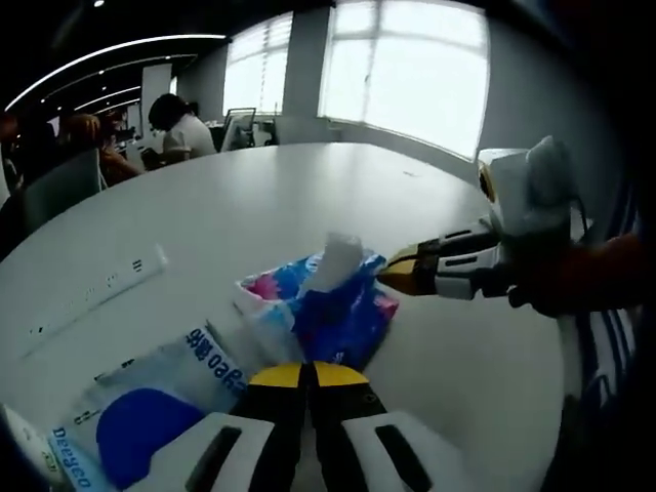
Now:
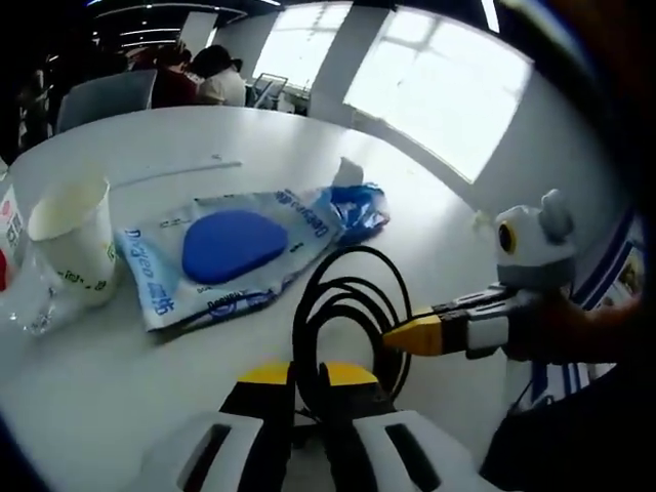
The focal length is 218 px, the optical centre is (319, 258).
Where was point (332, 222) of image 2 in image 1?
hidden
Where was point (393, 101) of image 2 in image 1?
[367, 100]
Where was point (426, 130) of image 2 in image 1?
[410, 120]
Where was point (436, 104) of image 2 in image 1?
[410, 89]
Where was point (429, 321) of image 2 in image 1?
moved
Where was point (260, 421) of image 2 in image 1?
on the gripper
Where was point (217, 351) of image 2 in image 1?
out of view
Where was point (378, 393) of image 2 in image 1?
on the gripper
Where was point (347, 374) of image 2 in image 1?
on the gripper
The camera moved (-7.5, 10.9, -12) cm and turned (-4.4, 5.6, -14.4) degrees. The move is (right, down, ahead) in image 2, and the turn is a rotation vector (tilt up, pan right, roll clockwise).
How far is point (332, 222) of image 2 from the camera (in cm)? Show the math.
Same point in image 1: hidden, so can't triangulate
Estimated depth ≈ 25.5 cm
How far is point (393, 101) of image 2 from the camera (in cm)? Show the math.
Same point in image 1: (367, 100)
Lens distortion: too large to triangulate
Estimated depth ≈ 183.7 cm
